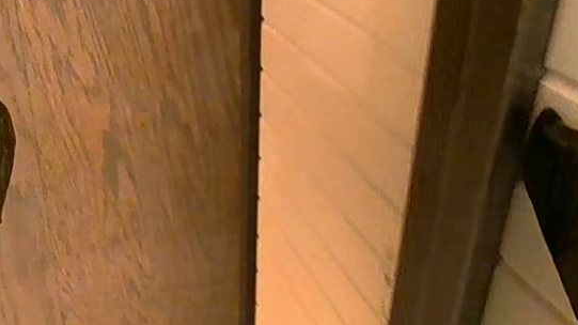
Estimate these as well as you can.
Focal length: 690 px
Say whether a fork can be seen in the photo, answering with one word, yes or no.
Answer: No
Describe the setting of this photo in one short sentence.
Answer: It is a close-up view of brown wood-grain panels beside a pale surface with lines across it.
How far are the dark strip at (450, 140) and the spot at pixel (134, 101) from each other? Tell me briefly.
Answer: About 11.1 in, straight-line.
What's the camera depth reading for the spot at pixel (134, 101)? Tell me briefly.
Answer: About 15.4 in from the camera.
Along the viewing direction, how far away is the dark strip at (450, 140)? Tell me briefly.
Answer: Roughly 5.4 in from the viewpoint.
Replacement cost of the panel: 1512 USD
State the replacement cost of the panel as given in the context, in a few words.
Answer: 1512 USD
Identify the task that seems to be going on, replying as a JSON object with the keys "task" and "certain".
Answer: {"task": "possibly opening or closing a door or panel", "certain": false}
